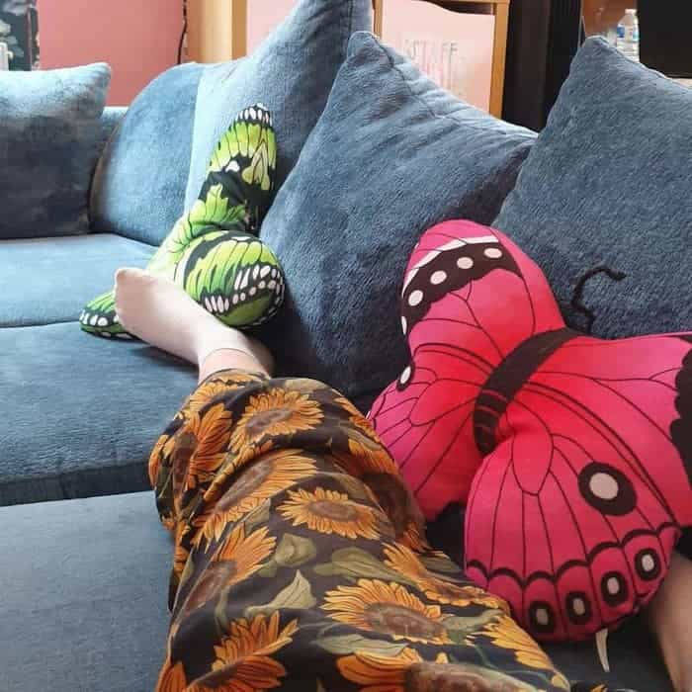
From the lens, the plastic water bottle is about 4.18 m away.
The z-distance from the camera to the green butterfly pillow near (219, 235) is 2.47 m.
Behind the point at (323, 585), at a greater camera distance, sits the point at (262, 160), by 1.00 m.
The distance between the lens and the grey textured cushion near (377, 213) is 2.15 m.
